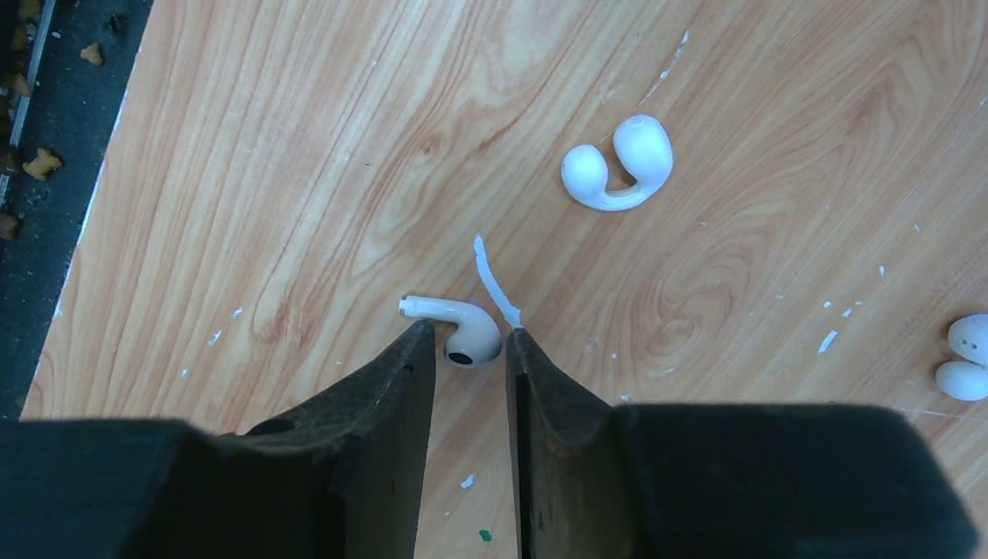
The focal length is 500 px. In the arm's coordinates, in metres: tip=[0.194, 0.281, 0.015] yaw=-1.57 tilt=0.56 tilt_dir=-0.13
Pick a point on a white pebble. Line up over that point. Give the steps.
White pebble: pixel (961, 377)
Going straight down, the gripper lands at: (469, 336)
Error right in the picture ~ 0.152 m
Error up in the picture ~ -0.016 m
Picture right, in the arm's axes = (cos(yaw), sin(yaw)) = (cos(-1.57), sin(-1.57)) = (0.001, -1.000)
Picture up, in the arm's axes = (-sin(yaw), cos(yaw)) = (1.000, 0.001)
Move = error right * picture right + error up * picture up = 0.152 * (0.001, -1.000) + (-0.016) * (1.000, 0.001) = (-0.016, -0.152) m
Target = tip + move = (0.194, 0.281) + (-0.016, -0.152) = (0.178, 0.129) m
Distance to move = sqrt((-0.016)**2 + (-0.152)**2) = 0.153 m
Lined up before moving (within 0.02 m)? 0.153 >= 0.02, so no
